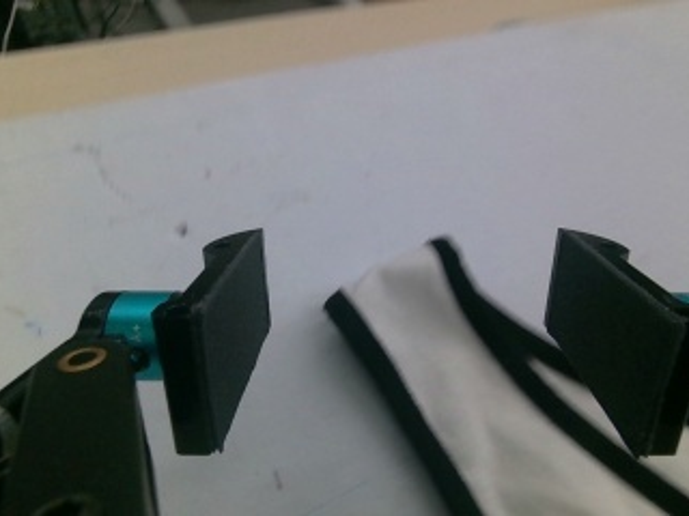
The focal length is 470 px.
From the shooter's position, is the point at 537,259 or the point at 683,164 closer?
the point at 537,259

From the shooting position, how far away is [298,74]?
0.259m

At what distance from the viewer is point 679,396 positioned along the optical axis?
7.1cm

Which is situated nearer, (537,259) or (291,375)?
(291,375)

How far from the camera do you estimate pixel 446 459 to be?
0.143 m

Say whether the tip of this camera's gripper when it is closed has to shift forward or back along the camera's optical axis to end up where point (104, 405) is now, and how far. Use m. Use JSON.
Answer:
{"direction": "back", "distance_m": 0.051}

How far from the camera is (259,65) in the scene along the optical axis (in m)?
0.262

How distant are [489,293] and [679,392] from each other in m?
0.111

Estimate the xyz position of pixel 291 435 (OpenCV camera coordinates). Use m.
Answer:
(-0.016, 0.055, 0.145)

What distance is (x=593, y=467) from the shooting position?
144 millimetres

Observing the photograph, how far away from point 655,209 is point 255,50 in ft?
0.752

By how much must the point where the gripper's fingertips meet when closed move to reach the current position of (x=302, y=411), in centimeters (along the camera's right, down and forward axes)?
(-2.9, 4.7, 3.8)

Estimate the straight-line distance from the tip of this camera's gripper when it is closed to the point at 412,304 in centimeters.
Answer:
6.7

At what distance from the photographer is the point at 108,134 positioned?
0.717 ft

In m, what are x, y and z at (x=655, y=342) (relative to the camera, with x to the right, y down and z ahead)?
(0.051, 0.014, 0.073)

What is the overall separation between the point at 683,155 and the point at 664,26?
161 mm

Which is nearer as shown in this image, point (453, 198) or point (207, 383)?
point (207, 383)

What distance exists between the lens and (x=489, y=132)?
0.797 feet

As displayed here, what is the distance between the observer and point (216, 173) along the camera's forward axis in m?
0.209

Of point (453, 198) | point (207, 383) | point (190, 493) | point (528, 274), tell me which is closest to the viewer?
point (207, 383)

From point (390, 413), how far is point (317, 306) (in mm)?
47

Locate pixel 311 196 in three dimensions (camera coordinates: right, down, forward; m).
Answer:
(-0.014, -0.027, 0.205)

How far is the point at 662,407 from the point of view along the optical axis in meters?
0.072

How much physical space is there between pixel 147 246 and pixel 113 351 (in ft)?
0.400

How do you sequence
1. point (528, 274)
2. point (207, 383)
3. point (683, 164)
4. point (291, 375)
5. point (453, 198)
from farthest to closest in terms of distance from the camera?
point (683, 164)
point (453, 198)
point (528, 274)
point (291, 375)
point (207, 383)

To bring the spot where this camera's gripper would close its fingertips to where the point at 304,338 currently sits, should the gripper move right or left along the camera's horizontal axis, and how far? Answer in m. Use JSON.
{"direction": "left", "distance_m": 0.029}

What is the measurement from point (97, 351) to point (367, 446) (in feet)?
0.317
